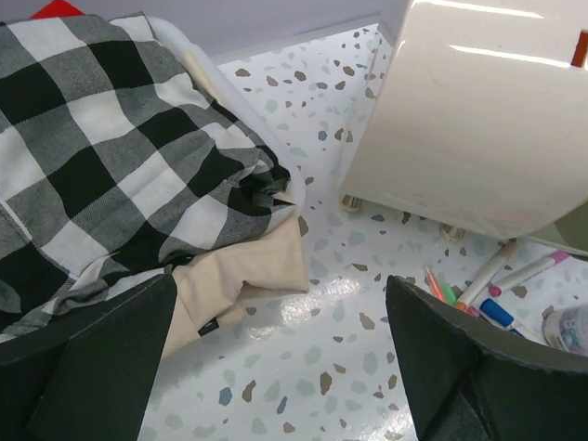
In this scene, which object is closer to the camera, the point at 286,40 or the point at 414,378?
the point at 414,378

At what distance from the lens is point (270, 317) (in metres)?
0.37

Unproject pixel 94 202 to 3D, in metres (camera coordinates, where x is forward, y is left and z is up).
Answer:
(0.266, 0.147, 0.013)

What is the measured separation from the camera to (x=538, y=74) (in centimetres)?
21.5

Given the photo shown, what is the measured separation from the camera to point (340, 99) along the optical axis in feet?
1.59

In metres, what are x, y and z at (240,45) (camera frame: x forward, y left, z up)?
(0.513, 0.076, 0.247)

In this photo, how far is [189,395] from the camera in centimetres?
33.2

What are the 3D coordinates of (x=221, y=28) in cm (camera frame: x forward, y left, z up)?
(48.2, 9.7, 25.6)

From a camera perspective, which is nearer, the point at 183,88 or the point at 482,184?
the point at 482,184

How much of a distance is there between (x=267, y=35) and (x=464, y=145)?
0.38 meters

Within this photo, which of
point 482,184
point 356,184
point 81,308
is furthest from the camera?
point 356,184

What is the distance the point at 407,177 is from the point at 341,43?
331 mm

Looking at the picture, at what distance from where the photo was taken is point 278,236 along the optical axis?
0.27 m

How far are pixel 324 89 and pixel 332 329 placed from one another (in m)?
0.31

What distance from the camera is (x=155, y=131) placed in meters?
0.29

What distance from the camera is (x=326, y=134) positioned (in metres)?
0.46

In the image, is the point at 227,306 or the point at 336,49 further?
the point at 336,49

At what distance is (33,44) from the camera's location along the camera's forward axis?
0.28 metres

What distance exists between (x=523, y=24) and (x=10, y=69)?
0.35 m

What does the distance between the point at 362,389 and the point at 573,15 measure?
1.099 feet

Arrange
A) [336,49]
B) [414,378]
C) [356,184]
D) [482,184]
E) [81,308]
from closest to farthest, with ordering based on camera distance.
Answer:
1. [414,378]
2. [81,308]
3. [482,184]
4. [356,184]
5. [336,49]

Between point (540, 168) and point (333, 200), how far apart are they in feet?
0.73

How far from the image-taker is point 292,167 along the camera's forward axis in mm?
312
